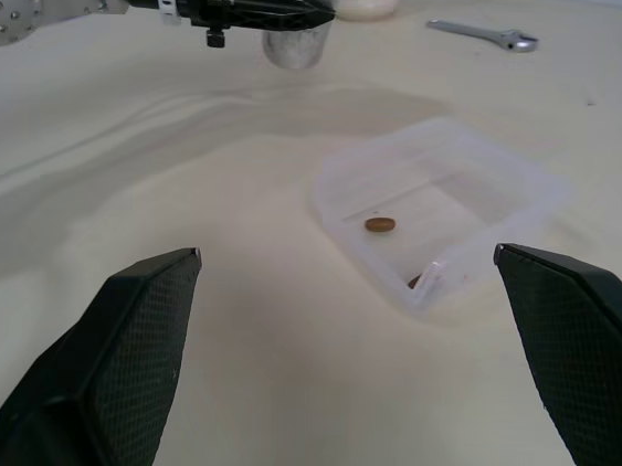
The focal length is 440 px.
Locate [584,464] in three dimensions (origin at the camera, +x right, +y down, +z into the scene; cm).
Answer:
(4.5, 3.8, 7.1)

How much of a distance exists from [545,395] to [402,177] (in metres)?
0.256

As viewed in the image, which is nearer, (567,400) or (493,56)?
(567,400)

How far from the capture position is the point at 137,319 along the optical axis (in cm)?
6.8

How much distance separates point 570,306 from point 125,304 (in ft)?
0.246

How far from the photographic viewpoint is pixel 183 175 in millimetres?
351

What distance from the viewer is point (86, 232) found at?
0.304m

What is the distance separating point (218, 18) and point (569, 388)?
0.303 meters

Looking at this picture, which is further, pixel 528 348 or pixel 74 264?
pixel 74 264

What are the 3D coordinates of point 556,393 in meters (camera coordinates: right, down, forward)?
(0.045, 0.029, 0.079)

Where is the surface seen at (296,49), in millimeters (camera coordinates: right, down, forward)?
(-12, -144, 334)

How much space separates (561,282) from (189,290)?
76 millimetres

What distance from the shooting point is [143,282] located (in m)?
0.075

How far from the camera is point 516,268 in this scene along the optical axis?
95 mm

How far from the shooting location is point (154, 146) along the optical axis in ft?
1.251

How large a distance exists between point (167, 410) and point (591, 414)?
0.074 meters

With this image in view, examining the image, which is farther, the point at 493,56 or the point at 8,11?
the point at 493,56

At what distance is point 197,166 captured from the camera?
358 millimetres

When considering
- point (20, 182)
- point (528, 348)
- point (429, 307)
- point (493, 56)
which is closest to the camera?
point (528, 348)

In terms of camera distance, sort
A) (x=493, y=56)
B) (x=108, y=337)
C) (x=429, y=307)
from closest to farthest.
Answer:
(x=108, y=337) → (x=429, y=307) → (x=493, y=56)

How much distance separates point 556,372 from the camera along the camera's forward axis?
0.258 ft

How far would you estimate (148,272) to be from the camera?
0.258ft

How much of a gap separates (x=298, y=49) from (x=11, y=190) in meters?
0.254
